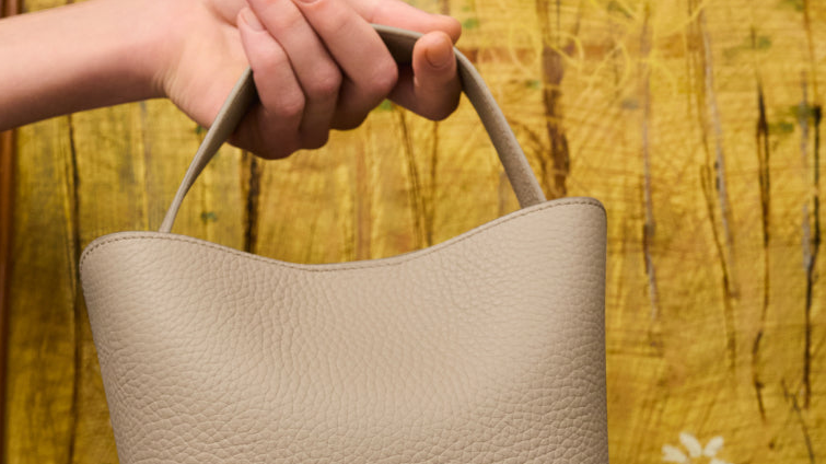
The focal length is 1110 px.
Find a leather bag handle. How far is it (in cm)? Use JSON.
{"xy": [399, 54], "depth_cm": 45.7}
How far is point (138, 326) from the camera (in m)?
0.403
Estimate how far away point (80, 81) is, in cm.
46.0
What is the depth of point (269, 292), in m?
0.420
